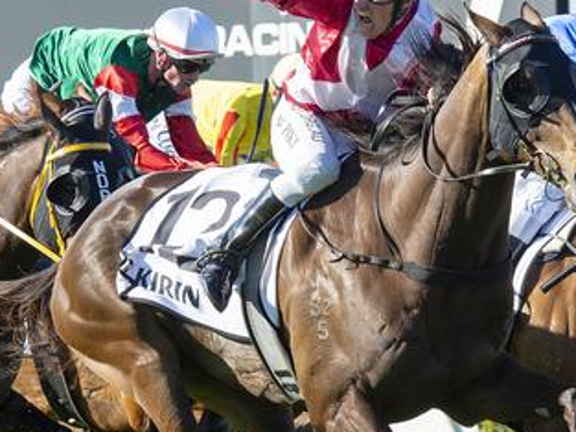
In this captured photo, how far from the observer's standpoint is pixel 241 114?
18.2m

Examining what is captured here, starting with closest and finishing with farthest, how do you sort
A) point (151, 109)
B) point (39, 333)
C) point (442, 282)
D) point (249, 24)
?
point (442, 282) < point (39, 333) < point (151, 109) < point (249, 24)

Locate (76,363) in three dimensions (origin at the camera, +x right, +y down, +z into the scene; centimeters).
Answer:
(-78, 55, 1396)

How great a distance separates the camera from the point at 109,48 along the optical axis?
16.0 m

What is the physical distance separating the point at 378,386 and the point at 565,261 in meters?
2.79

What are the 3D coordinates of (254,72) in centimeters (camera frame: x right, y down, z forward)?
(-25, -109, 2860)

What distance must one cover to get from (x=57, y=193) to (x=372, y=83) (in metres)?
2.04

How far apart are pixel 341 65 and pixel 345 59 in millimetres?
37

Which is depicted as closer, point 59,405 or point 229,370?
point 229,370

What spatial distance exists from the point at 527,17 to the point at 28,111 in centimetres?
497

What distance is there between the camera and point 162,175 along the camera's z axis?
13.2 meters

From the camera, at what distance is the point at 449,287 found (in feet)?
35.0

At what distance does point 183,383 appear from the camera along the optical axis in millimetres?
12528

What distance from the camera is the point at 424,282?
10712 mm

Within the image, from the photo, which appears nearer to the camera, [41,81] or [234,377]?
[234,377]

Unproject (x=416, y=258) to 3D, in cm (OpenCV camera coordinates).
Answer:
(37, 12, 1078)

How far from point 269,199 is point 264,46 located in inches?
663

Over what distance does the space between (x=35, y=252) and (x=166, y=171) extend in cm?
73

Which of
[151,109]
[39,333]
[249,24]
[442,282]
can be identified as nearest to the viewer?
[442,282]

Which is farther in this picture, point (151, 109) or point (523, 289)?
point (151, 109)

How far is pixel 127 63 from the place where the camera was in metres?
15.8

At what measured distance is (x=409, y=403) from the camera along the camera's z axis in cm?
1086

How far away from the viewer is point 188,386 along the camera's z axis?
1293 centimetres
